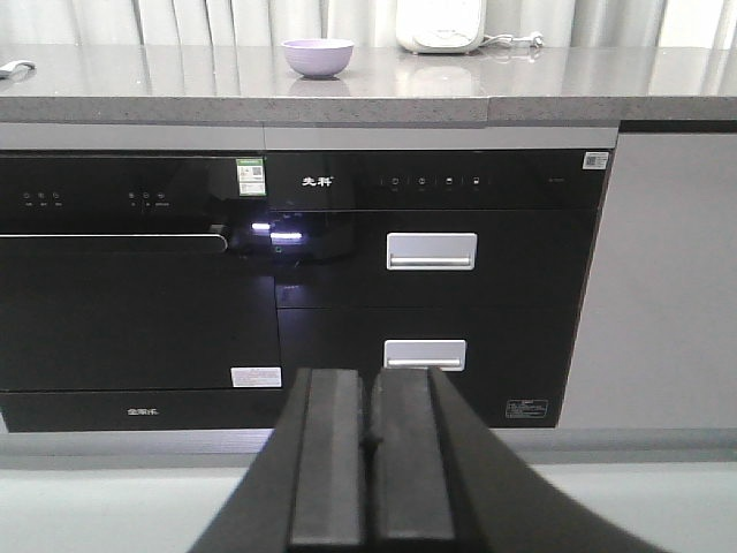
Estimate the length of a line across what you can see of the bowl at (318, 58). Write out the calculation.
Real span ~ 11.4 cm
Edge pixels: (286, 58), (349, 58)
Apparent span = 349 - 286 = 63 px
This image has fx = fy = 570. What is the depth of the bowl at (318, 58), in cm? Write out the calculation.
Depth = focal length * real span / apparent span = 570 * 11.4 / 63 = 103.1 cm
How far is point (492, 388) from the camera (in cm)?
119.0
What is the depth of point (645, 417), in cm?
124.2
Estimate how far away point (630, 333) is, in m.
1.140
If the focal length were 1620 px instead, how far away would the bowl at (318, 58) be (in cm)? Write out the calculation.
Depth = focal length * real span / apparent span = 1620 * 11.4 / 63 = 293.1 cm
